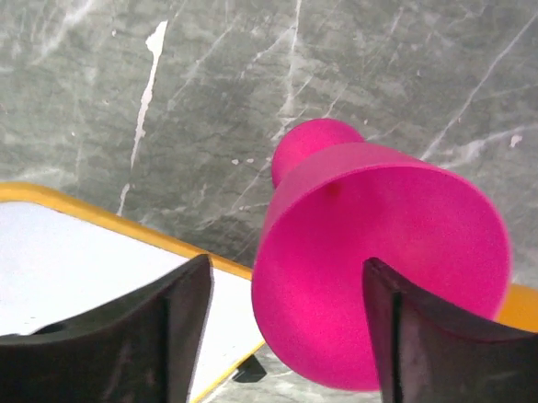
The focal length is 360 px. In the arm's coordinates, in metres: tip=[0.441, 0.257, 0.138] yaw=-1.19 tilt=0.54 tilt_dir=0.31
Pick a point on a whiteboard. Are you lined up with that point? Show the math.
Whiteboard: pixel (51, 250)
Spot straight below the gripper: (293, 246)
Error right in the picture ≈ -0.100 m
Error up in the picture ≈ 0.003 m
Picture right, in the arm's axes = (cos(yaw), sin(yaw)) = (cos(-1.19), sin(-1.19)) = (0.372, -0.928)
Picture up, in the arm's axes = (-sin(yaw), cos(yaw)) = (0.928, 0.372)
Move = error right × picture right + error up × picture up = -0.100 × (0.372, -0.928) + 0.003 × (0.928, 0.372) = (-0.034, 0.094) m
Target = tip + move = (0.441, 0.257) + (-0.034, 0.094) = (0.407, 0.351) m
Length of the move = √((-0.034)² + 0.094²) = 0.100 m
Lined up (within 0.02 m)? 0.100 ≥ 0.02, so no
